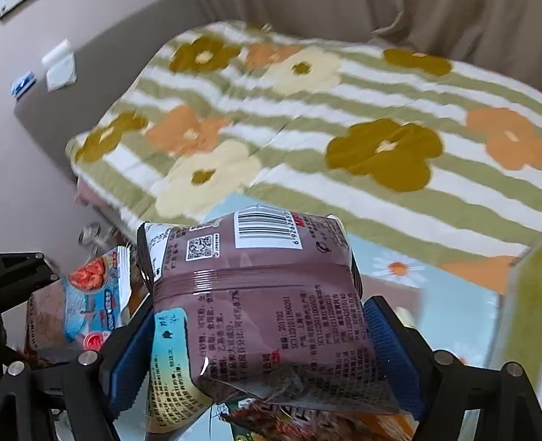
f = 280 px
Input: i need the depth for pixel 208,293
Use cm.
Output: I'd estimate 8.7 cm.
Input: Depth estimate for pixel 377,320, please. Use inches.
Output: Looks like 3.6 in.
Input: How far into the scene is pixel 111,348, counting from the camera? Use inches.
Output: It's roughly 2.8 in from the lens.
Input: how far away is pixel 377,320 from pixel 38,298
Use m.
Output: That's roughly 0.214 m.
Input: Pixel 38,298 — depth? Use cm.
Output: The depth is 14.5 cm.
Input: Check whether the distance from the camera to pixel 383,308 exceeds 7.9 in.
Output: No
